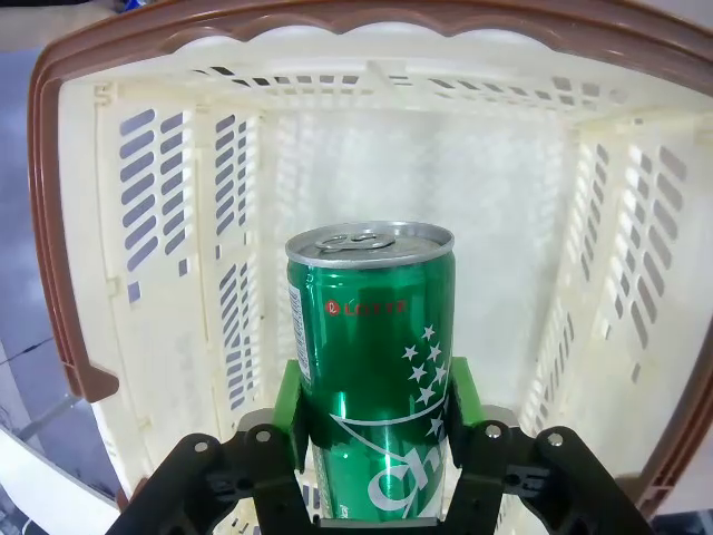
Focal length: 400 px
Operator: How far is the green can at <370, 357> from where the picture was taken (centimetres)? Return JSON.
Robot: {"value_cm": 11}
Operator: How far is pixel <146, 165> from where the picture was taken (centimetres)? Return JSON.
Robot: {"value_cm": 18}
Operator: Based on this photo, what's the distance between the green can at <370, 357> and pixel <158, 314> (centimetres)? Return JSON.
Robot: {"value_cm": 15}
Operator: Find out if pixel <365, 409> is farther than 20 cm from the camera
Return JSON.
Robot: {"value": false}
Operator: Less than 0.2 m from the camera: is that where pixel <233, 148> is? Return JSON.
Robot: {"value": false}
